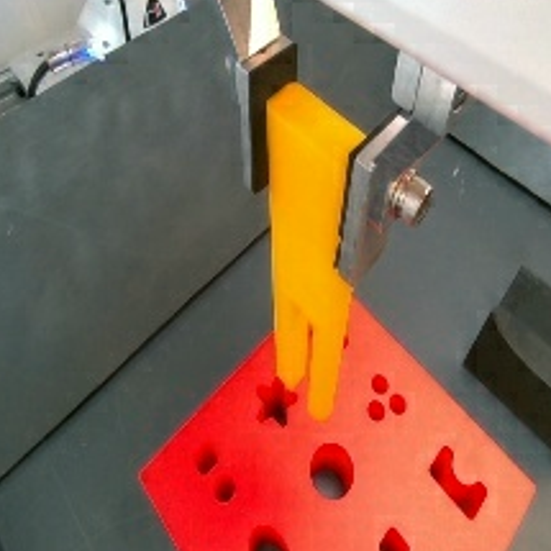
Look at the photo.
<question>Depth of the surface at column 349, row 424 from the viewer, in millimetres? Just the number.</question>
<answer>342</answer>
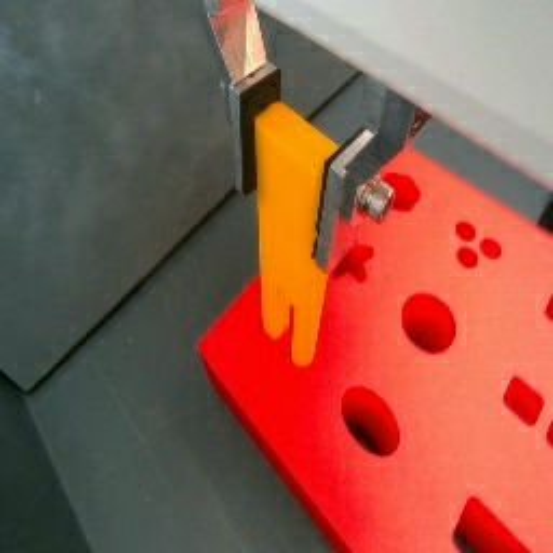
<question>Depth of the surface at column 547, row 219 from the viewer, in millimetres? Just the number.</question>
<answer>315</answer>
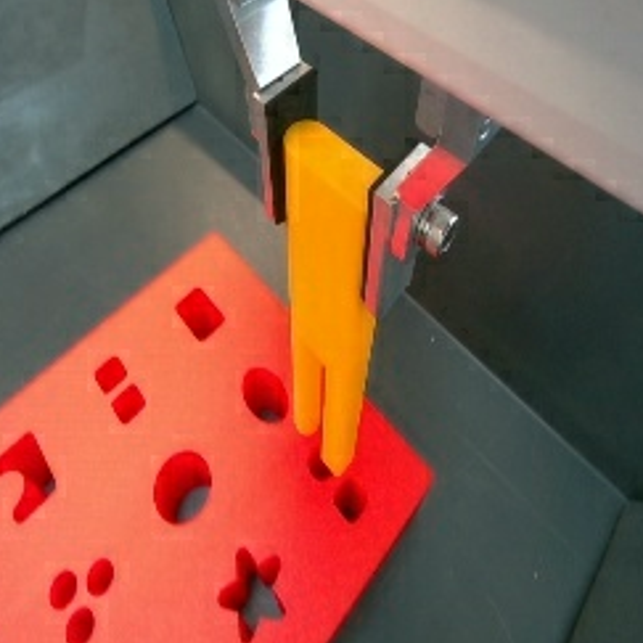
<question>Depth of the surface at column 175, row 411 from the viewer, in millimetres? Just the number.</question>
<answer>278</answer>
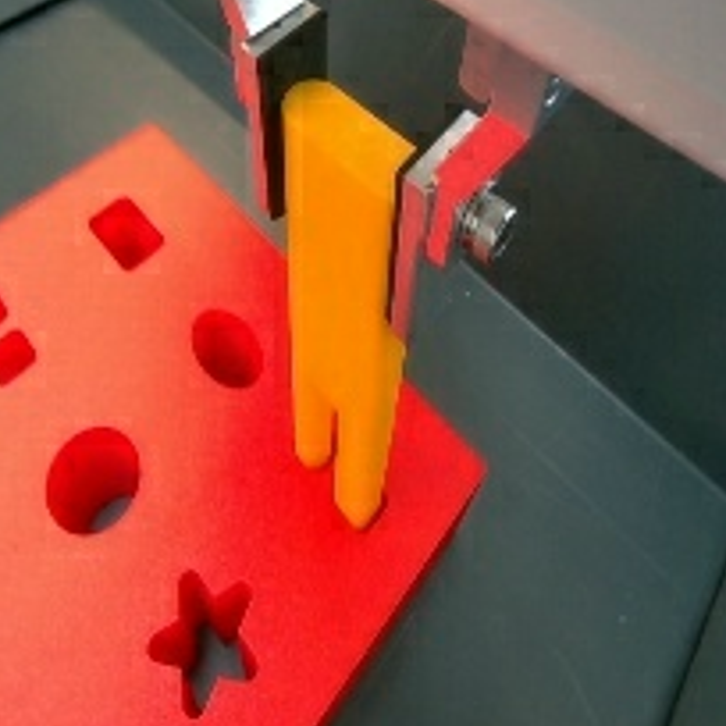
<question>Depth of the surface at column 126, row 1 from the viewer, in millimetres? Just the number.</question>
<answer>444</answer>
